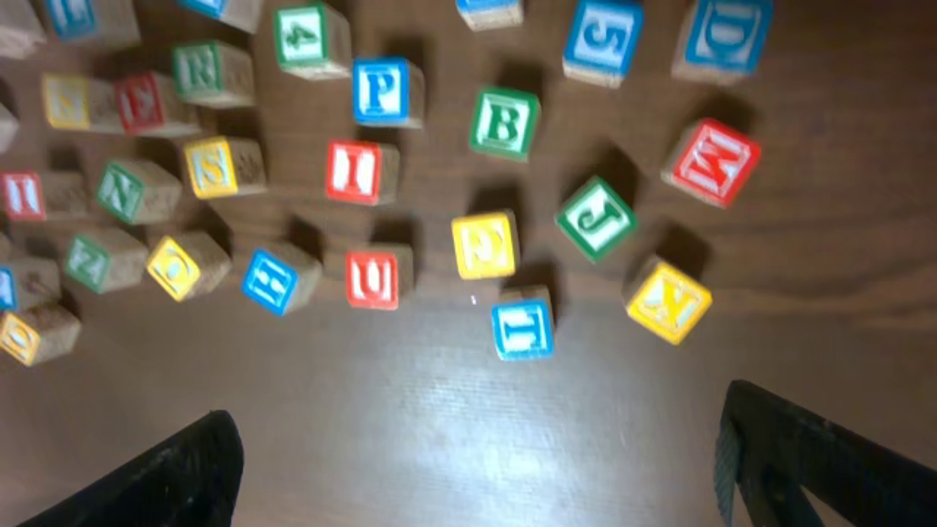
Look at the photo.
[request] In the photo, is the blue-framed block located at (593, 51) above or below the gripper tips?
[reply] above
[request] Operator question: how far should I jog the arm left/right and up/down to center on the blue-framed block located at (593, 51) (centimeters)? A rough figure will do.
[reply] 6 centimeters right / 7 centimeters up
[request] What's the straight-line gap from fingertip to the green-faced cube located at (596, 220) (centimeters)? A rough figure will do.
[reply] around 16 centimeters
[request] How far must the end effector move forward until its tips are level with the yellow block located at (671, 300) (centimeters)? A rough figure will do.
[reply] around 13 centimeters
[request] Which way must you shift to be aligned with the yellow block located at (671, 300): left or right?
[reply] right
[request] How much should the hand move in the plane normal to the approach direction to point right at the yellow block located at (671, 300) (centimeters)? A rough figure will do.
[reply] 10 centimeters right / 4 centimeters down
